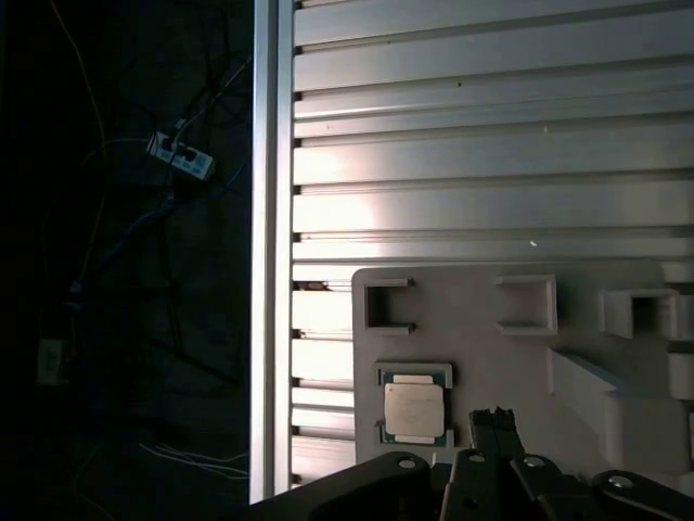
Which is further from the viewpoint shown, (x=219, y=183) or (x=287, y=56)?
(x=219, y=183)

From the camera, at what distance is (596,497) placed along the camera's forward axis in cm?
9.1

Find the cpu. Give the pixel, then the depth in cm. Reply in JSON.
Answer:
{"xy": [412, 410], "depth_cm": 30.7}

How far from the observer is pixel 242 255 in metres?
1.32

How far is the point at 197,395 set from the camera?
53.09 inches

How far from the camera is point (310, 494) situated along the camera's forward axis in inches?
3.55

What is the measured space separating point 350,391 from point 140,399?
1.31m

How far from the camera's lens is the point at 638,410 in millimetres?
168

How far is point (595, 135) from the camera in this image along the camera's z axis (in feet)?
0.97

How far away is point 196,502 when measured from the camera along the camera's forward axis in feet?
4.40

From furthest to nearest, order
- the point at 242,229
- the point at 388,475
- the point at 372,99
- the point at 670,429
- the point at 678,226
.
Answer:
the point at 242,229
the point at 372,99
the point at 678,226
the point at 670,429
the point at 388,475

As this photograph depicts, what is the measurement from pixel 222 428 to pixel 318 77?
1223 millimetres

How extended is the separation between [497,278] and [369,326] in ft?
0.31

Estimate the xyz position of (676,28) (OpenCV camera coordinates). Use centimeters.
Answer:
(21.9, -15.9, 28.2)

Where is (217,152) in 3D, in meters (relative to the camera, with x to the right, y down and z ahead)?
(-0.404, -0.368, 1.359)

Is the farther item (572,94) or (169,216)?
(169,216)

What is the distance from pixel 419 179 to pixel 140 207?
52.56 inches

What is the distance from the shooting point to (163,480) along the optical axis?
4.519 feet
